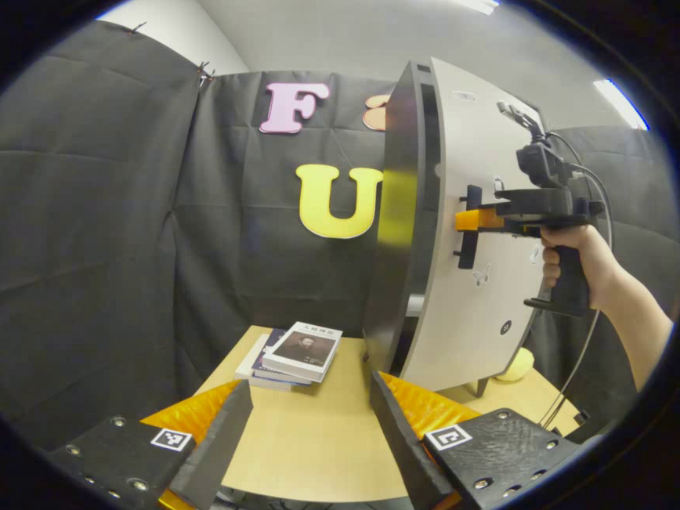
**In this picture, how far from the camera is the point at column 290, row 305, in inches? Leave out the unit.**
42.1

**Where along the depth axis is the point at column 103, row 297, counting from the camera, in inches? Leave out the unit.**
19.6

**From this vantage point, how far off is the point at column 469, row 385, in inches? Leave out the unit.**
27.6

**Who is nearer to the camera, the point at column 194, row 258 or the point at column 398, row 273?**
point at column 398, row 273

